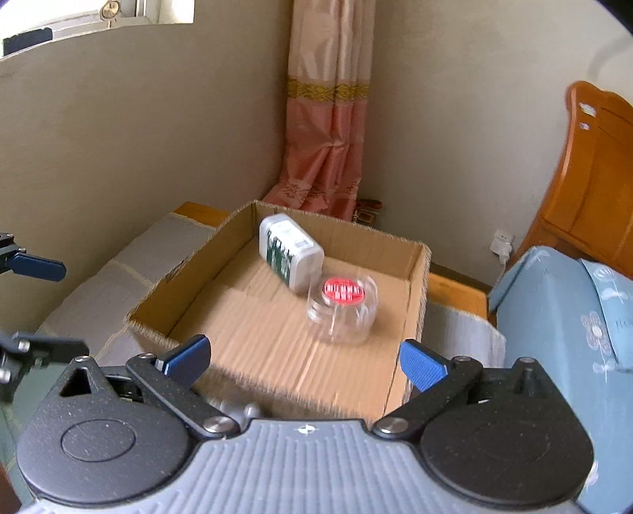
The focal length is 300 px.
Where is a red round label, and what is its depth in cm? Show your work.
Pixel: (343, 291)
Endpoints: (323, 288), (364, 295)
Apparent span = sqrt((364 - 323)^2 + (295 - 288)^2) = 42 px
Physical span ≈ 4.5 cm
Distance from the camera = focal length * physical span / apparent span = 300 * 4.5 / 42 = 32.1 cm
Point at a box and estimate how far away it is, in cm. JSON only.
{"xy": [225, 293], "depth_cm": 34.6}
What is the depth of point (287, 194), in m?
0.878
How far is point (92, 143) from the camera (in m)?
0.335
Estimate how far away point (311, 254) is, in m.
0.323
